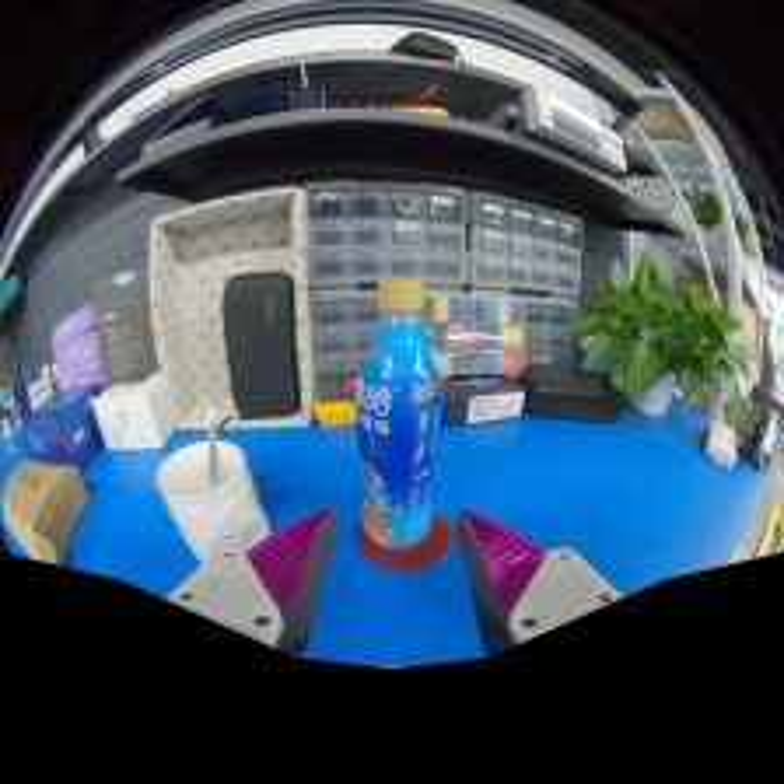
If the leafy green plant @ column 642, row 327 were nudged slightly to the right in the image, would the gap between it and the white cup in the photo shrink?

No.

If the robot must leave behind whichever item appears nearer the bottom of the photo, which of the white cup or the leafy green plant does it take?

The leafy green plant.

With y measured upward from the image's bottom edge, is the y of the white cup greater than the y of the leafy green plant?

No.

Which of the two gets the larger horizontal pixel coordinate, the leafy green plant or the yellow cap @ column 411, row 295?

The leafy green plant.

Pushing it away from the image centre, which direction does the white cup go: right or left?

Left.

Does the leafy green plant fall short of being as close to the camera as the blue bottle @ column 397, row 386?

Yes.

